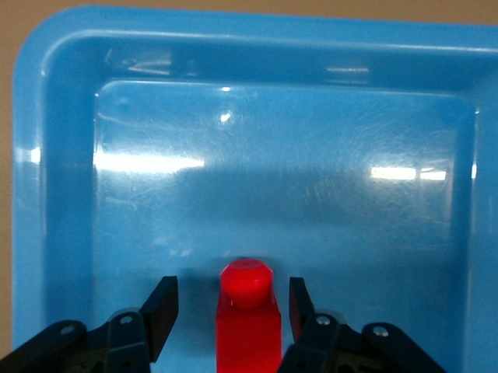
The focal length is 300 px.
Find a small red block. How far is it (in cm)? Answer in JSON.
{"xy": [248, 327], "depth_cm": 13.8}
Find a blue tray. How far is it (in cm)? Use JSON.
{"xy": [55, 155], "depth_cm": 14.1}
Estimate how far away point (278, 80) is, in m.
0.16
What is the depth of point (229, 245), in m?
0.17
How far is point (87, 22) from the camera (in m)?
0.13
